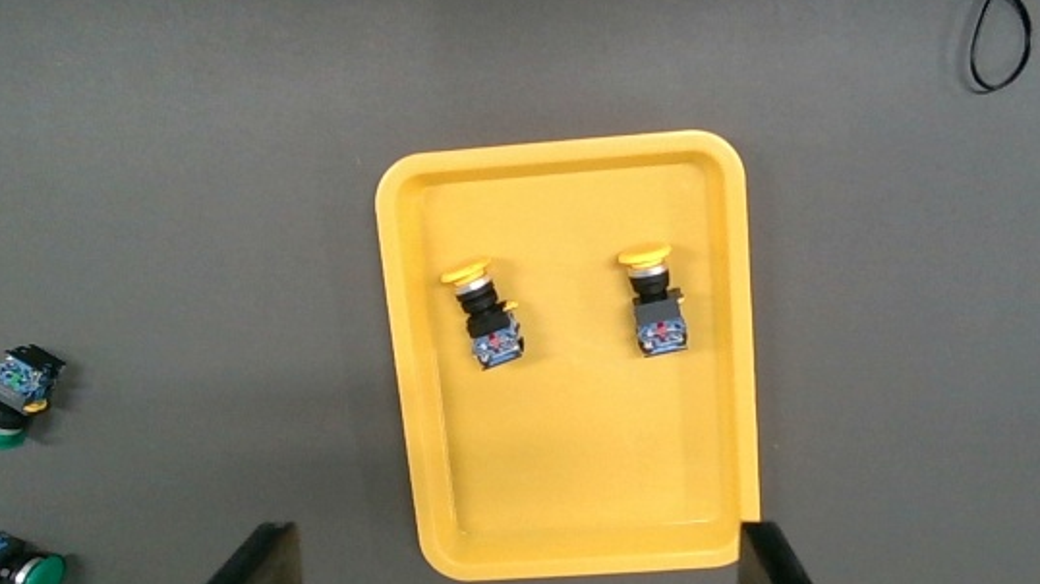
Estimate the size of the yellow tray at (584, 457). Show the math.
Actual size ≈ 33.5 cm
Opposite edges: (556, 143), (588, 573)
Apparent size = √((588 - 556)² + (573 - 143)²) = 431 px
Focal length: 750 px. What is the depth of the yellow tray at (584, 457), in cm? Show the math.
Distance = focal length × actual size / apparent size = 750 × 33.5 / 431 = 58.3 cm
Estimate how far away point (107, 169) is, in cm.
58.2
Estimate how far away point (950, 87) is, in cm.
53.8
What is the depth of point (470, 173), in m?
0.552
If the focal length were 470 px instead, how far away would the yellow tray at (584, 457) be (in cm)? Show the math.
Distance = focal length × actual size / apparent size = 470 × 33.5 / 431 = 36.5 cm
